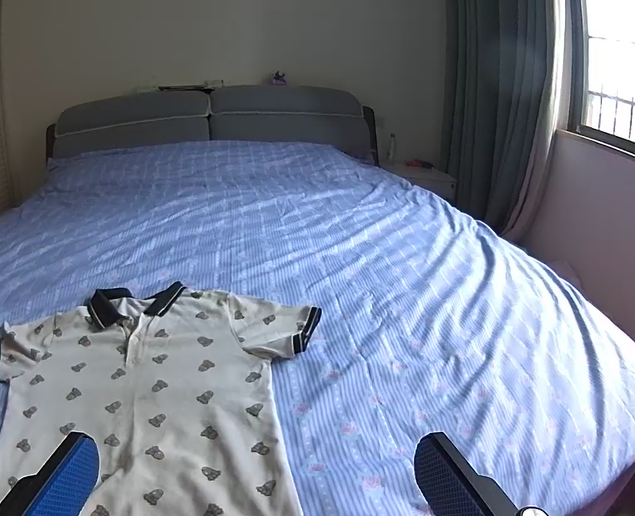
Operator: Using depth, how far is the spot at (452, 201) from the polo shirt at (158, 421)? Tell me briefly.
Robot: Straight line: 2.41 metres.
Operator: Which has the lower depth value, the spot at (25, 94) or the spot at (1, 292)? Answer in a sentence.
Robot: Pretty sure it's the spot at (1, 292).
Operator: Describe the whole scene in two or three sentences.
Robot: A large bed with a grey padded headboard and a blue patterned cover fills most of the view, and a short-sleeved polo shirt lies spread out on it at the lower left. On the right, daylight comes through a window beside dark curtains, and a pale bedside table stands near the headboard. Two black and blue gripper fingers reach in from the bottom edge.
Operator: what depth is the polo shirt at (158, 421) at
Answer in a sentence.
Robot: It's roughly 0.40 metres from the lens.
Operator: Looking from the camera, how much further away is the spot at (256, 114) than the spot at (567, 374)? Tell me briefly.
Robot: 1.49 metres more distance.
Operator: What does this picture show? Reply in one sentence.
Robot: A light polo shirt with a dark collar and a small repeated print is laid out on a bed with a blue patterned cover, with two gripper fingers at the bottom of the view.
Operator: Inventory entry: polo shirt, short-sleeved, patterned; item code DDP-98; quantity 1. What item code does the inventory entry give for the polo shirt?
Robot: The item code is DDP-98.
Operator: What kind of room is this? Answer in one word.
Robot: Bedroom
